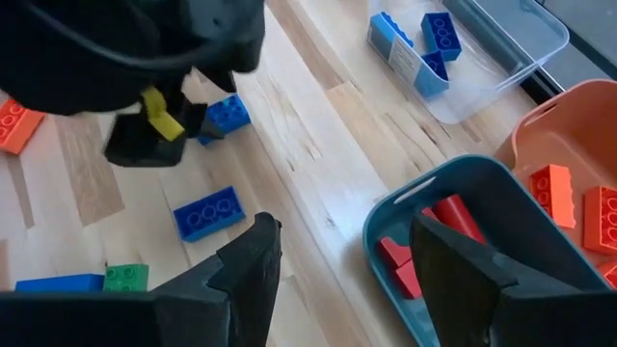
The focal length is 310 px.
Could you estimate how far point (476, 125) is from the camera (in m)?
0.375

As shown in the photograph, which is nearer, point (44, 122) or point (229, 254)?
point (229, 254)

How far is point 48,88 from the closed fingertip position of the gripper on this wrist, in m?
0.137

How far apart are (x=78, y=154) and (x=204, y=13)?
0.277m

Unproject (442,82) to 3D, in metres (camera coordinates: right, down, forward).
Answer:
(0.137, -0.099, 0.330)

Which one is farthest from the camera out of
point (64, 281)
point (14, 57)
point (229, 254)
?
point (64, 281)

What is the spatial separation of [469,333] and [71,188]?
1.347ft

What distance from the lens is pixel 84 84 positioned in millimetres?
135

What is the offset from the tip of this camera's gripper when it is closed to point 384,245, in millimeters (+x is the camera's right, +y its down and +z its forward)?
(55, 46, 183)

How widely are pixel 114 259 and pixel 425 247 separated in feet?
1.093

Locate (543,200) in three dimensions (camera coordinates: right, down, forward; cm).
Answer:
(23.6, 2.4, 31.9)

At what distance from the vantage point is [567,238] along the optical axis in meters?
0.246

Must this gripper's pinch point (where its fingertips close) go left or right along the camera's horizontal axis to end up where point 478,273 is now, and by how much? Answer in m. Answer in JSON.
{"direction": "right", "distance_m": 0.025}

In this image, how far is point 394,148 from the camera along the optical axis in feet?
1.193

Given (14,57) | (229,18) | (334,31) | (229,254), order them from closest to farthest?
(229,254) → (14,57) → (229,18) → (334,31)

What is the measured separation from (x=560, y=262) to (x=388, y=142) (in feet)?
0.643

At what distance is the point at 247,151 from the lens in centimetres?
36.2

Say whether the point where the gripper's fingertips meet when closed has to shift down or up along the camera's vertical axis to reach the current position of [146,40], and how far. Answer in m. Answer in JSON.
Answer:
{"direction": "up", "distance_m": 0.079}

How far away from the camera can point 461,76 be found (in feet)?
1.310

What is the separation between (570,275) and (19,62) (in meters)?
0.372

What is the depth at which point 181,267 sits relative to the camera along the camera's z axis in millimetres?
314

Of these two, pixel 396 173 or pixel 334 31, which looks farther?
pixel 334 31

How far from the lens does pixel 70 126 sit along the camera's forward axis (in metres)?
0.373

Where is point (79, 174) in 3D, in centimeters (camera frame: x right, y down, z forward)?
(-26.5, -0.2, 35.1)

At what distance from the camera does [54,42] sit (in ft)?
0.386

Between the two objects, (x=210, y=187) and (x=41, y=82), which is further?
(x=210, y=187)

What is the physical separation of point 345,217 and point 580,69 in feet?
5.804
